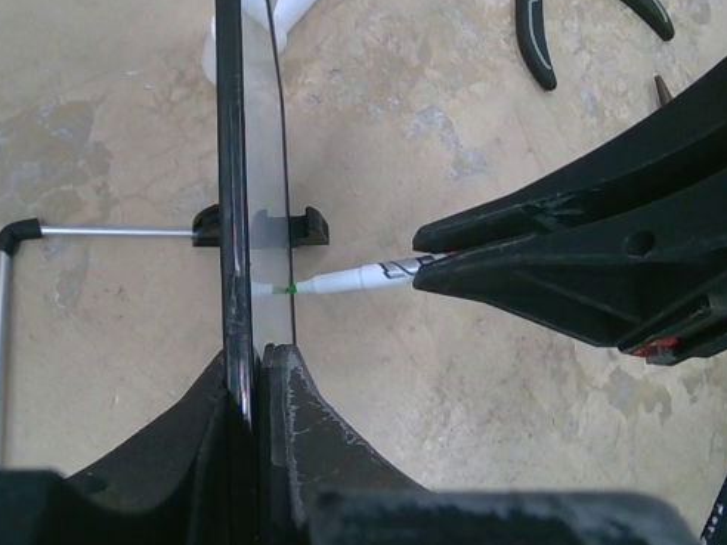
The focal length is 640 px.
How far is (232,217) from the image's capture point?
4.84 inches

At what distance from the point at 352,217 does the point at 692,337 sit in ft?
0.627

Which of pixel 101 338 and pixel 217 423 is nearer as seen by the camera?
pixel 217 423

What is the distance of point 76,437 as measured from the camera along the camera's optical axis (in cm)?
29.6

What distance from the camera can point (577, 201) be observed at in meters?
0.225

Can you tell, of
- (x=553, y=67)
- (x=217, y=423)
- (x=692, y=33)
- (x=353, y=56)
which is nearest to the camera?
(x=217, y=423)

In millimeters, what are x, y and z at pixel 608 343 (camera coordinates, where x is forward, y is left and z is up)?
(249, -90, -26)

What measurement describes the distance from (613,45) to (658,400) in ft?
0.817

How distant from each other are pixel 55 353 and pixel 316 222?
0.491 ft

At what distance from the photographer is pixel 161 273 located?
1.073 ft

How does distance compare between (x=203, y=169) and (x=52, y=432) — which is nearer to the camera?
(x=52, y=432)

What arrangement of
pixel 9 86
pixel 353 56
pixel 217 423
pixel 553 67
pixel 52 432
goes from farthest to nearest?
pixel 553 67, pixel 353 56, pixel 9 86, pixel 52 432, pixel 217 423

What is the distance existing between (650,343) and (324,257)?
0.579ft

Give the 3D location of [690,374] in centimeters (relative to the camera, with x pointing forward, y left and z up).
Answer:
(42.6, -20.5, -6.4)

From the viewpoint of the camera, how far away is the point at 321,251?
14.19 inches

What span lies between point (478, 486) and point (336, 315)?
0.401ft

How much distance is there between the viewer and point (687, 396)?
421mm

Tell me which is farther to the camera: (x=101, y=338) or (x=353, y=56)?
(x=353, y=56)

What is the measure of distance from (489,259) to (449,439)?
163 millimetres

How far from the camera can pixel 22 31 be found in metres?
0.330

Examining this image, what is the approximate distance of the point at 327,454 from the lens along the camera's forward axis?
0.277ft

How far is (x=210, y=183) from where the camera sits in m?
0.347

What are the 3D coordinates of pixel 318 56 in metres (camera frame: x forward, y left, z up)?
(0.389, 0.029, 0.134)
